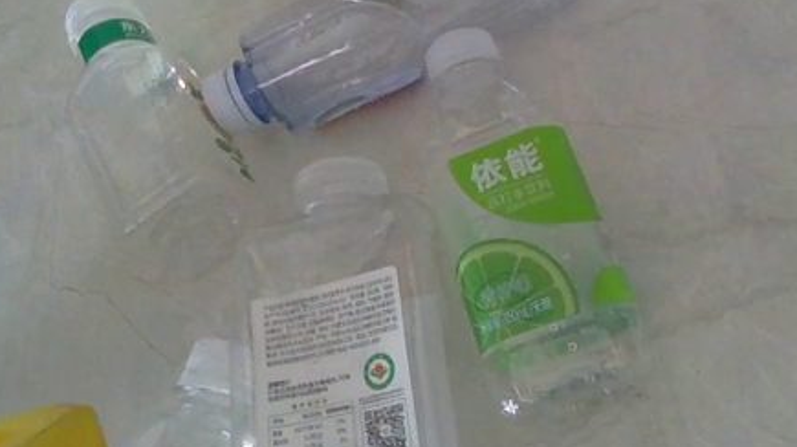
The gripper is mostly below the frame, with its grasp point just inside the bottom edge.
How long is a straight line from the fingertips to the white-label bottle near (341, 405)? Approximately 17.1 centimetres.
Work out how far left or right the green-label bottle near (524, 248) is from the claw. Right by 2.3 centimetres.
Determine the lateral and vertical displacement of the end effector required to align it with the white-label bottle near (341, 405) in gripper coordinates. Left by 4.0 centimetres, down by 11.4 centimetres.
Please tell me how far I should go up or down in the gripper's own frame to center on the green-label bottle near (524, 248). Down by 6.2 centimetres.
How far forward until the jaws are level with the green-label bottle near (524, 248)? Approximately 14.3 centimetres.
